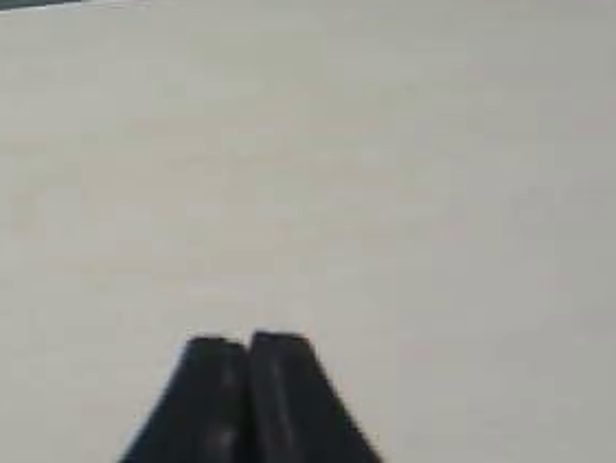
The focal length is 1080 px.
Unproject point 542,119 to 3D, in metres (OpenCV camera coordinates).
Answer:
(0.118, -0.057, 0.551)

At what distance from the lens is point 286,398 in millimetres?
101

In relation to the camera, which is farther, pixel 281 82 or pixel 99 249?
pixel 281 82

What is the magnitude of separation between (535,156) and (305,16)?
7.49 inches

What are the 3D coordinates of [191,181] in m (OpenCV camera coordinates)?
(-0.055, -0.024, 0.507)

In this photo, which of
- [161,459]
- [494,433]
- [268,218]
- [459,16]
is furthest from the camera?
[459,16]

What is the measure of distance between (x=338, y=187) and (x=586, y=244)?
0.112 meters

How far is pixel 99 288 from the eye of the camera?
1.461 ft

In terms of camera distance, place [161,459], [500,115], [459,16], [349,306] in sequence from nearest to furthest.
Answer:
[161,459] < [349,306] < [500,115] < [459,16]

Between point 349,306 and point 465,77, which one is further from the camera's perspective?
point 465,77

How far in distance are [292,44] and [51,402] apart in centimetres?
29.3

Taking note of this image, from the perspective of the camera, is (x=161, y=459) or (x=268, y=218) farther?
(x=268, y=218)

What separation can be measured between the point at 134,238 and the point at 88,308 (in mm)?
47

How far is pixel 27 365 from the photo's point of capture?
16.12 inches

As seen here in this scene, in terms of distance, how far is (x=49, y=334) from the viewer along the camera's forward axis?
42.3cm

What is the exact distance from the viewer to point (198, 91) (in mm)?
574

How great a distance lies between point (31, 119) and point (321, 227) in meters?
0.175

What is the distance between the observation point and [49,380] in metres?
0.404

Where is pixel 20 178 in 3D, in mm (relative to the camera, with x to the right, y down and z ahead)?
(-137, -25, 508)

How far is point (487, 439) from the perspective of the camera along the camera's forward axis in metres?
0.383

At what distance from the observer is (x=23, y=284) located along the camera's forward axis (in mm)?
447

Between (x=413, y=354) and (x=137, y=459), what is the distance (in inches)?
13.05

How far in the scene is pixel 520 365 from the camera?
412mm
